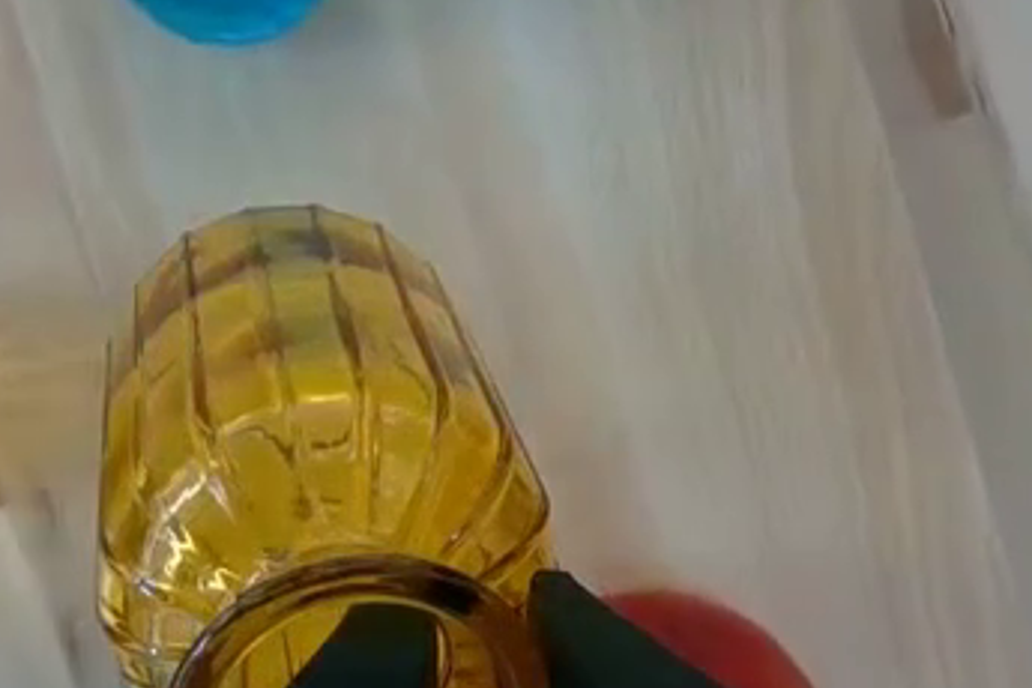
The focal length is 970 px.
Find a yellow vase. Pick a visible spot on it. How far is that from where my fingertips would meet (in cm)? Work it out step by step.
Where the fingertips would meet: at (490, 617), depth ≈ 11.0 cm
Yellow vase: at (318, 474), depth ≈ 10.4 cm
Ahead = object depth − fingertip depth = 10.4 − 11.0 = -0.6 cm
Right of the fingertips ≈ -1.9 cm
Down from the fingertips ≈ -1.6 cm
Total distance = √(ahead² + right² + down²) = √((-0.6)² + (-1.9)² + (-1.6)²) = 2.6 cm
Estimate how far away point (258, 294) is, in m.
0.13
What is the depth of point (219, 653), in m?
0.09
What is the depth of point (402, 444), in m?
0.11
